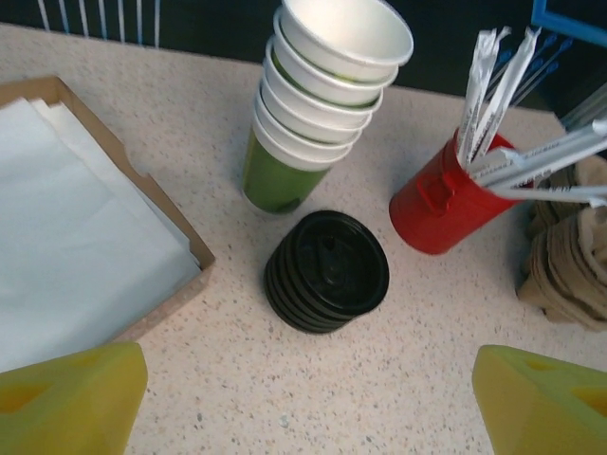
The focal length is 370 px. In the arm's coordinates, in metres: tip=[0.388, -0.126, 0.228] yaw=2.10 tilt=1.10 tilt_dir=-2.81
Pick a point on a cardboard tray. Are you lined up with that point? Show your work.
Cardboard tray: at (49, 89)
Where the gripper would land, going straight down: (200, 431)
Offset right in the image ~ -0.169 m
Offset up in the image ~ 0.239 m
Image right, in the arm's axes = (cos(yaw), sin(yaw)) = (cos(2.10), sin(2.10)) = (-0.505, 0.863)
Image up, in the arm's axes = (-sin(yaw), cos(yaw)) = (-0.863, -0.505)
Move = offset right * image right + offset up * image up = -0.169 * (-0.505, 0.863) + 0.239 * (-0.863, -0.505) = (-0.121, -0.267) m
Target = tip + move = (0.388, -0.126) + (-0.121, -0.267) = (0.267, -0.393) m
Length of the move = sqrt((-0.121)**2 + (-0.267)**2) = 0.293 m
Lined up (within 0.02 m)? 0.293 >= 0.02, so no
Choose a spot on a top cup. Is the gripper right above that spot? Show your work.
Top cup: at (355, 40)
Where the gripper would land, going straight down: (200, 431)
Offset right in the image ~ 0.050 m
Offset up in the image ~ 0.242 m
Image right, in the arm's axes = (cos(yaw), sin(yaw)) = (cos(2.10), sin(2.10)) = (-0.505, 0.863)
Image up, in the arm's axes = (-sin(yaw), cos(yaw)) = (-0.863, -0.505)
Move = offset right * image right + offset up * image up = 0.050 * (-0.505, 0.863) + 0.242 * (-0.863, -0.505) = (-0.234, -0.079) m
Target = tip + move = (0.388, -0.126) + (-0.234, -0.079) = (0.154, -0.205) m
Length of the move = sqrt((-0.234)**2 + (-0.079)**2) = 0.247 m
Lined up (within 0.02 m)? 0.247 >= 0.02, so no
